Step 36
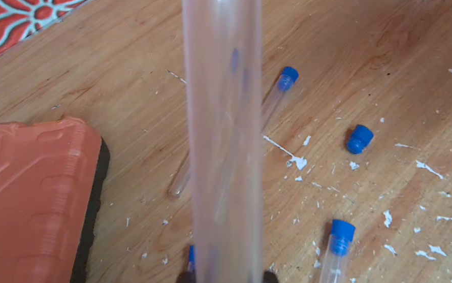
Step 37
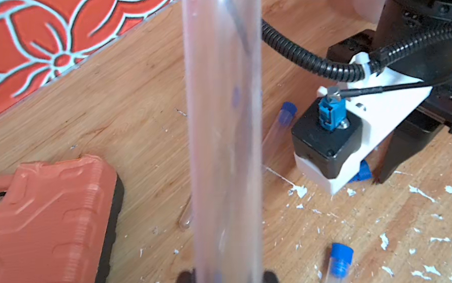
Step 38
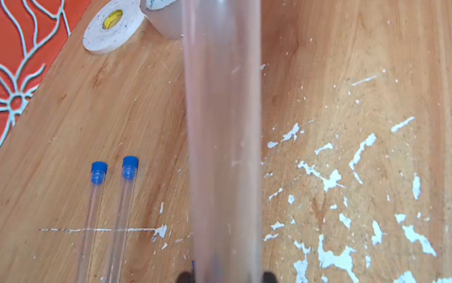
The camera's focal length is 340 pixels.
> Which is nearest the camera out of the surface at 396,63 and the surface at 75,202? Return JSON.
{"value": "surface at 396,63"}
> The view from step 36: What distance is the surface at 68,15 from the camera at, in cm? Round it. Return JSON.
{"value_cm": 46}
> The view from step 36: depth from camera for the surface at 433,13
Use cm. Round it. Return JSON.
{"value_cm": 34}
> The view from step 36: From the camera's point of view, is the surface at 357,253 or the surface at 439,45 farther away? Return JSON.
{"value": "surface at 439,45"}
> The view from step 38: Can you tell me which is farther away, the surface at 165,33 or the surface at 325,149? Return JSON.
{"value": "surface at 165,33"}
